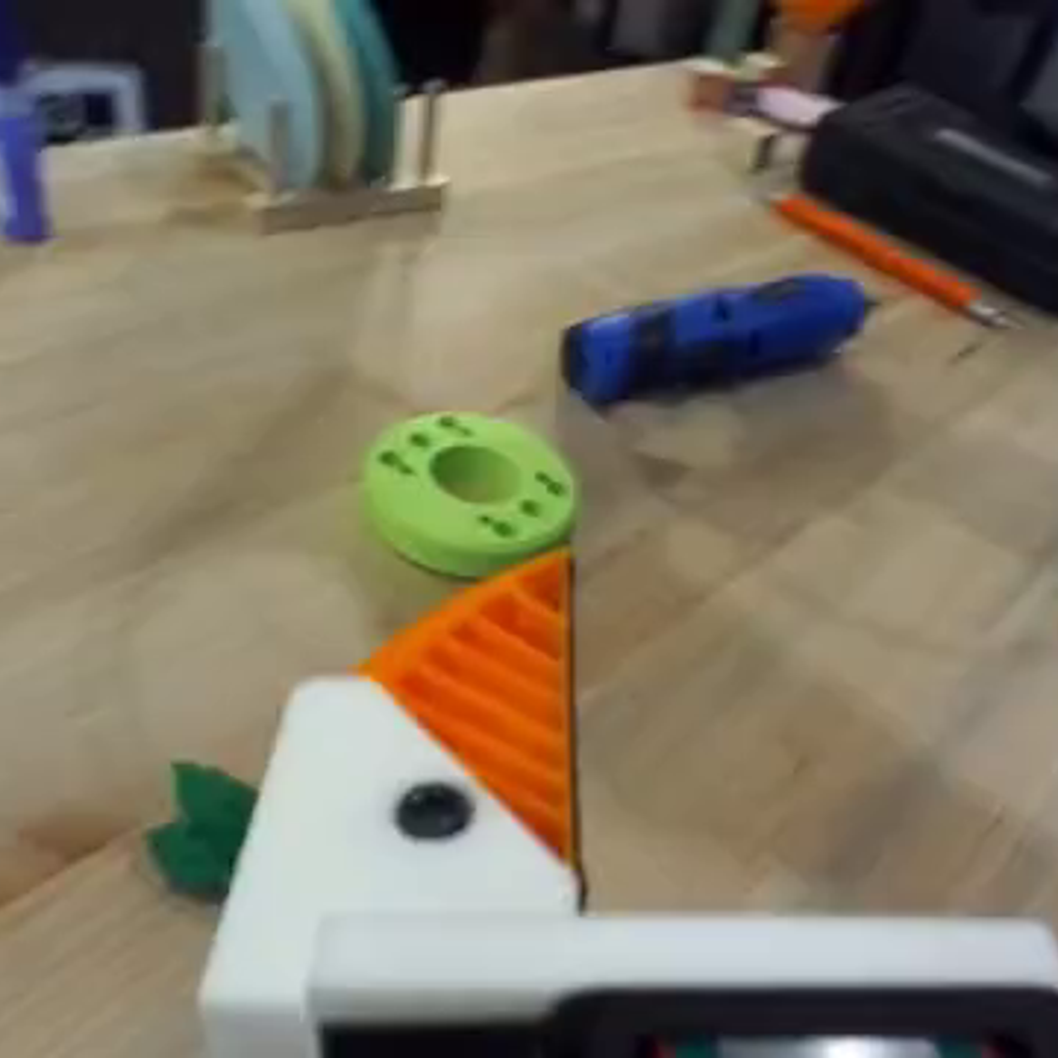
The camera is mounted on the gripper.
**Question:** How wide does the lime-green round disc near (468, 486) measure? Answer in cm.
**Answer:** Just about 8.5 cm.

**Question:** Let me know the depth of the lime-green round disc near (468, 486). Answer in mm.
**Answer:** The camera is 458 mm from the lime-green round disc near (468, 486).

